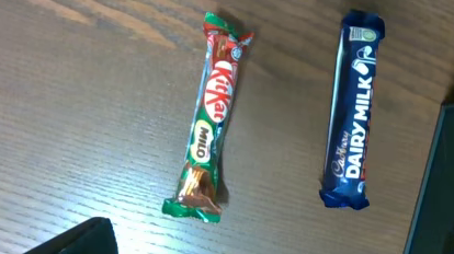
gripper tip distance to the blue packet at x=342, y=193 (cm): 16.8
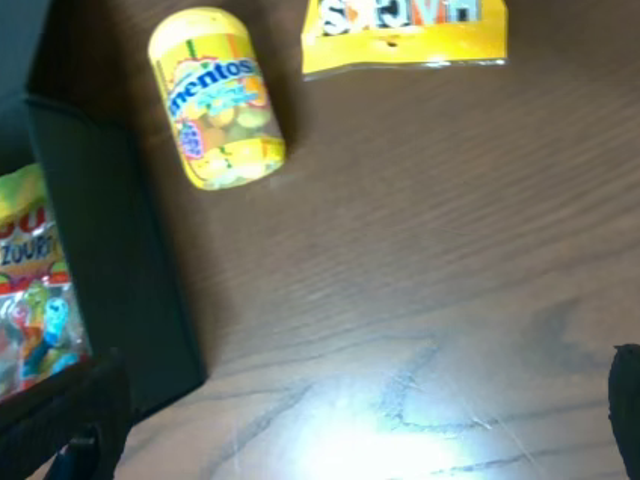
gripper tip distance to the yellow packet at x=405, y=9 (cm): 22.3
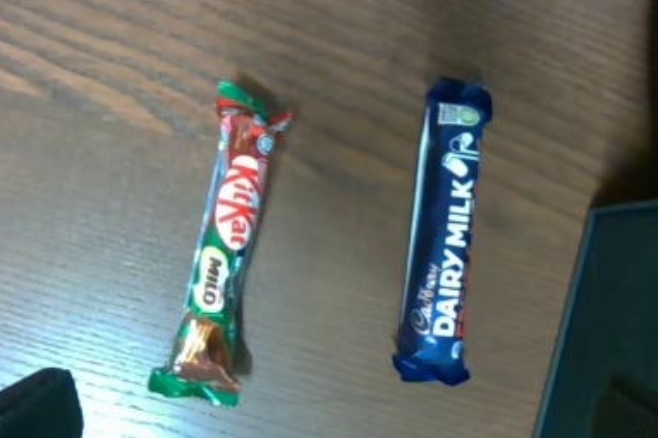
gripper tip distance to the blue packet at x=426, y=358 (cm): 17.3
